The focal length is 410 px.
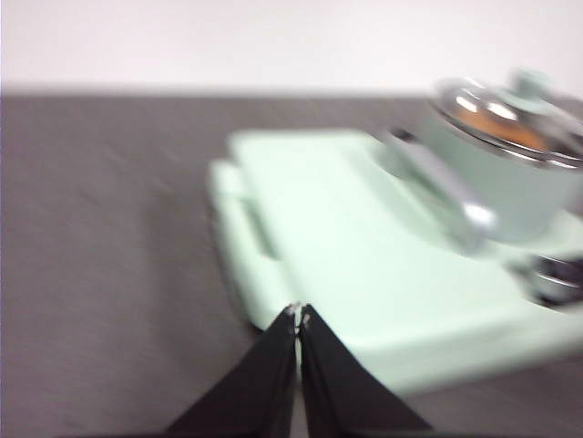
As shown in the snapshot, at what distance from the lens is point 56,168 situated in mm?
448

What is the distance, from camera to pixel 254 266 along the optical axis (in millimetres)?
282

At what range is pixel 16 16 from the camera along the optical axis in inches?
21.90

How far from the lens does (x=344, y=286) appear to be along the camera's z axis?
0.878 feet

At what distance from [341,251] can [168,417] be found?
15.9 centimetres

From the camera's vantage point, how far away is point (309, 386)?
0.095 m

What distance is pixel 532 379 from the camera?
340 millimetres

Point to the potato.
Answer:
(520, 136)

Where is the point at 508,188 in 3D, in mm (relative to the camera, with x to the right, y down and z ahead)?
(182, -27, 359)

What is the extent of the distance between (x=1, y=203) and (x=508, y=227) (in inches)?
18.83

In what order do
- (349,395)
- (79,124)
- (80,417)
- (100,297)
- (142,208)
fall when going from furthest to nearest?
(79,124), (142,208), (100,297), (80,417), (349,395)

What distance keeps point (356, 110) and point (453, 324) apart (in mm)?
494

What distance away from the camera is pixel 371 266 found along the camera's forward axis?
0.935ft

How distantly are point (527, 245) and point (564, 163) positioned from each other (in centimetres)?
8.0

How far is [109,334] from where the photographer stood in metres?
0.313

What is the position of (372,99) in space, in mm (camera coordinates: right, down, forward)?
(131, -215, 738)

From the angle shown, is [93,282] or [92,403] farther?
[93,282]

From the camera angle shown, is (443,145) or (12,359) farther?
(443,145)

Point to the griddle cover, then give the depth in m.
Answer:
[338, 237], 0.303 m
